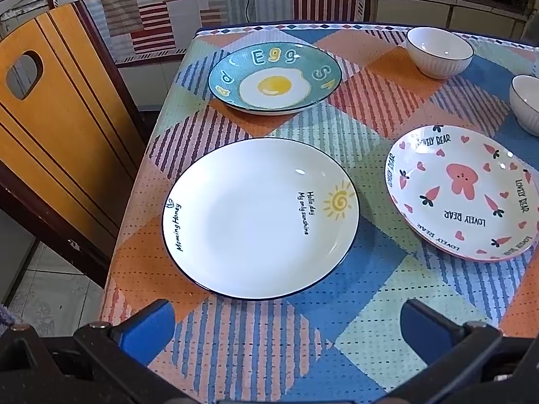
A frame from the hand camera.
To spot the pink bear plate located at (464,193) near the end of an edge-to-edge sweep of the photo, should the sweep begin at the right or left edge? Left.
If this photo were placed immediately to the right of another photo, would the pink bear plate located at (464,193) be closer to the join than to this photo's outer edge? No.
